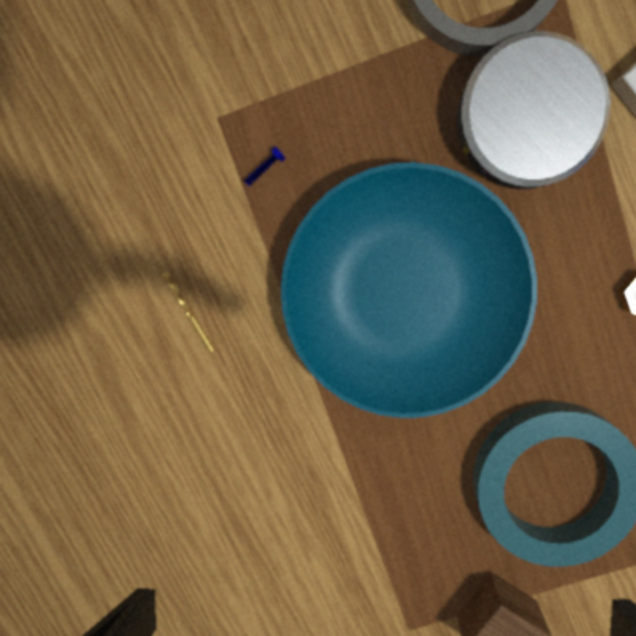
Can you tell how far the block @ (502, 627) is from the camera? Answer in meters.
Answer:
0.385m
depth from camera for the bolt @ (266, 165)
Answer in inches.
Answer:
15.6in
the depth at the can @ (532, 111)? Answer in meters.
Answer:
0.346m
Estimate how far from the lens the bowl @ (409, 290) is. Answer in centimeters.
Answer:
39.9cm
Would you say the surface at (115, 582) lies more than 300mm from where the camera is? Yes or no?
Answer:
yes
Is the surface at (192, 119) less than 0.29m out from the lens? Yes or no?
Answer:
no
